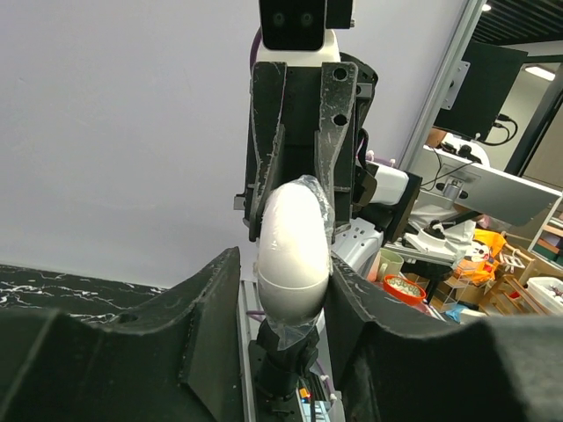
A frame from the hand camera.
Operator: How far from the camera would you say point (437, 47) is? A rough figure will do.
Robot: Roughly 0.71 m
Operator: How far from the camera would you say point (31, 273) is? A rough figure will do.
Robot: Roughly 0.64 m
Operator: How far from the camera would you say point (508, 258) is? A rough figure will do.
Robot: Roughly 3.10 m
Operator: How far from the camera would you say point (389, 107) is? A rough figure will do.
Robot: Roughly 0.74 m
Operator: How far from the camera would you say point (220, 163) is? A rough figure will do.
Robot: Roughly 0.72 m
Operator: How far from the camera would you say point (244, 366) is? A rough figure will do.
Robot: Roughly 0.59 m
